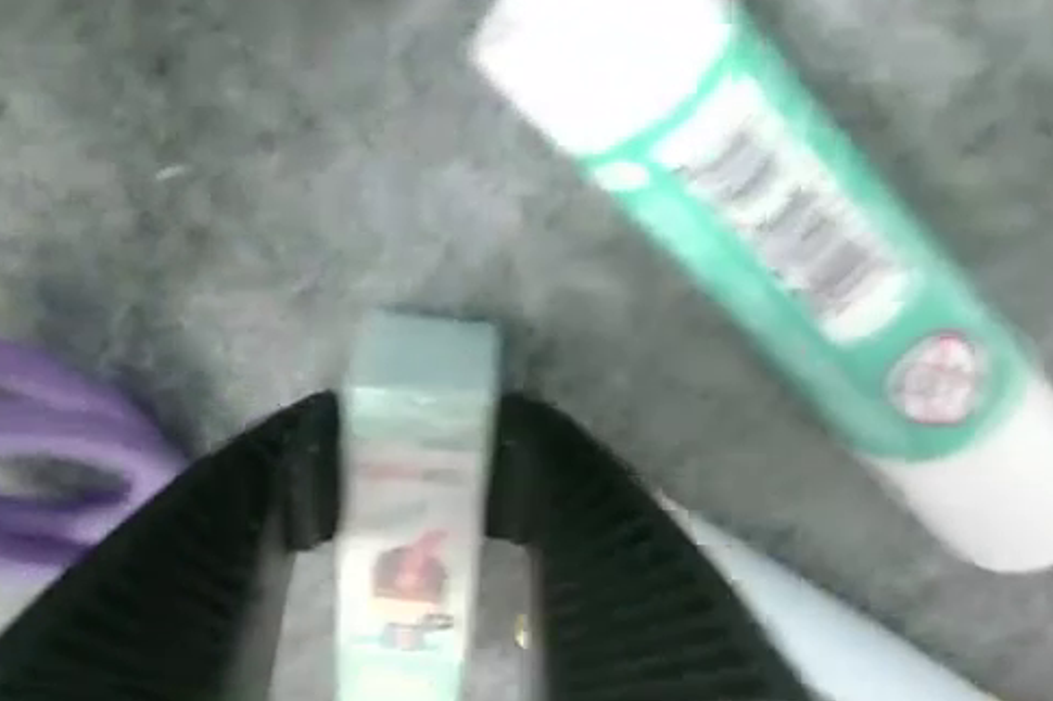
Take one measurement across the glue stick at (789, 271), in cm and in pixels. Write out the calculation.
True size ≈ 2.3 cm
Opposite edges: (736, 320), (885, 185)
Size in pixels = √((885 − 736)² + (320 − 185)²) = 201 px
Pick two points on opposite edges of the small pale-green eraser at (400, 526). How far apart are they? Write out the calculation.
True size ≈ 1.8 cm
Opposite edges: (341, 521), (482, 535)
Size in pixels = √((482 − 341)² + (535 − 521)²) = 142 px
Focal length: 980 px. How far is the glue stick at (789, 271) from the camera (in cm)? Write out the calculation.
Distance = focal length × true size / size in pixels = 980 × 2.3 / 201 = 11.2 cm
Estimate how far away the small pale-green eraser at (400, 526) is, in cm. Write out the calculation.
Distance = focal length × true size / size in pixels = 980 × 1.8 / 142 = 12.4 cm
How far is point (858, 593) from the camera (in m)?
0.151
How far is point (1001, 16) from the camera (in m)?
0.108
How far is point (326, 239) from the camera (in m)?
0.126
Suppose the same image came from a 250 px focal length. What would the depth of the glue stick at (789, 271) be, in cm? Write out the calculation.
Distance = focal length × true size / size in pixels = 250 × 2.3 / 201 = 2.9 cm
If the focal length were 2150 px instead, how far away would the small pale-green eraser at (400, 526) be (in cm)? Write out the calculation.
Distance = focal length × true size / size in pixels = 2150 × 1.8 / 142 = 27.3 cm
